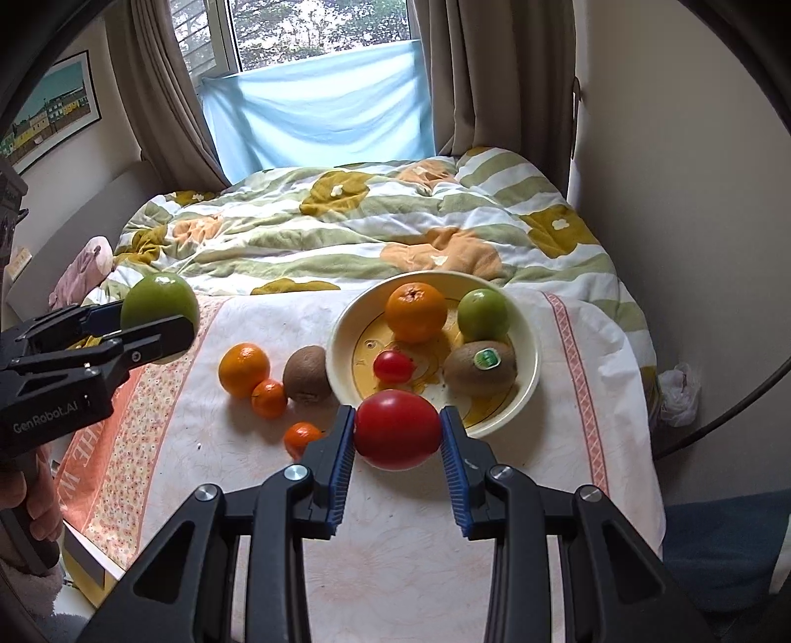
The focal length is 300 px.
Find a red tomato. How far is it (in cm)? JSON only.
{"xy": [397, 428], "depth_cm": 10.4}
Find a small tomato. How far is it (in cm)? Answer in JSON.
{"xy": [393, 366], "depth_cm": 26.8}
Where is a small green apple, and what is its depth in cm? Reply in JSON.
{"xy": [483, 314], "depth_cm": 26.7}
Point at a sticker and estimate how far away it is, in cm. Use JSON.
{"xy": [489, 358], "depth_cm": 24.2}
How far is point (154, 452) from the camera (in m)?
0.252
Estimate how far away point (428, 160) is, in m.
1.055
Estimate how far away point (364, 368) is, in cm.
29.7
